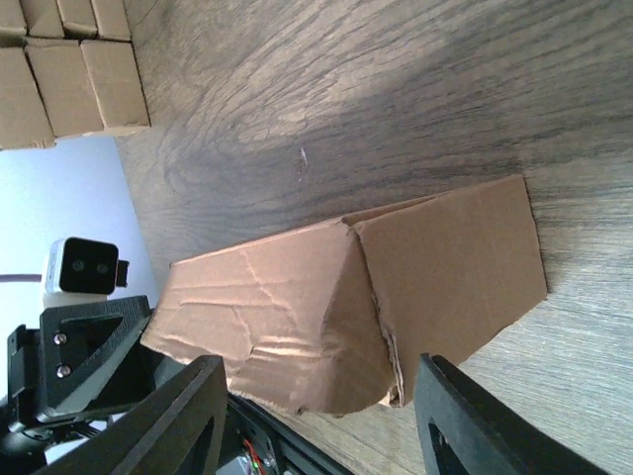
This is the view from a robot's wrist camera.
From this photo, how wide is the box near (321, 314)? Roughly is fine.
51 millimeters wide.
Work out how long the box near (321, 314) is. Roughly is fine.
158 millimeters.
